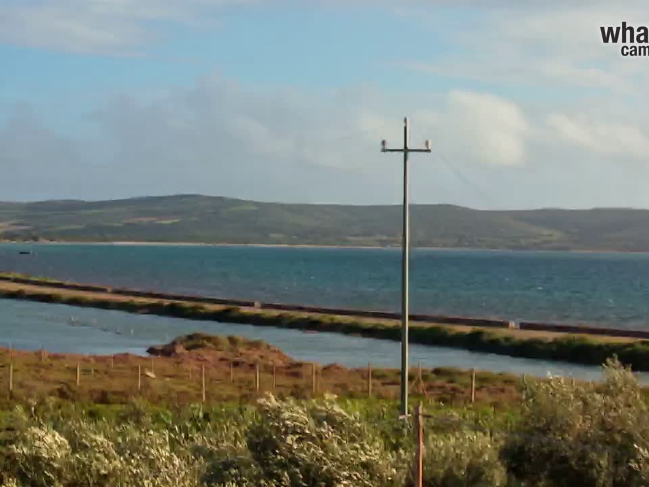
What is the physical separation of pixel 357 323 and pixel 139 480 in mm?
63335

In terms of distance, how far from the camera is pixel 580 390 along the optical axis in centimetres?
2342

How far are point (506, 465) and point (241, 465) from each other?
5834mm

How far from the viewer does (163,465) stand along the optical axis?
682 inches

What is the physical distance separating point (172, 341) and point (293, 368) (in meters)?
17.6

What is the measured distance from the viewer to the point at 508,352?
66987 mm

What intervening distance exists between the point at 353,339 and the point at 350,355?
11.1m

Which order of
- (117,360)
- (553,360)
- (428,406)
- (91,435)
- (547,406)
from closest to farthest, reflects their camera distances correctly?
(91,435) → (547,406) → (428,406) → (117,360) → (553,360)

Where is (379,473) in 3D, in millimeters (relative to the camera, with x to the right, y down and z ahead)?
(993, 4145, 18565)

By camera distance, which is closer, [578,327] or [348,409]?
[348,409]

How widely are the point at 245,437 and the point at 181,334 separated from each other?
55.2 meters

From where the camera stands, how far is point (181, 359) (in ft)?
179

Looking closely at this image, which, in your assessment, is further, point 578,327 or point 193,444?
point 578,327

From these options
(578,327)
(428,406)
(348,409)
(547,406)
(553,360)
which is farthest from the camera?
(578,327)

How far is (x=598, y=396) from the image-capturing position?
22453 mm

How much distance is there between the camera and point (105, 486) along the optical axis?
17.3m

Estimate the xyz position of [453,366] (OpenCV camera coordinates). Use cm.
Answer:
(707, 674, 5633)

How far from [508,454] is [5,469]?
10249mm

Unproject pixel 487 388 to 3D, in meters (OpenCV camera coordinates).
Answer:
(7.01, 6.26, 44.57)

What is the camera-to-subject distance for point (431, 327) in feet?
249

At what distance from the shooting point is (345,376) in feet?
154

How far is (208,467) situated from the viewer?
62.2 ft

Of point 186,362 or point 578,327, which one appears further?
point 578,327
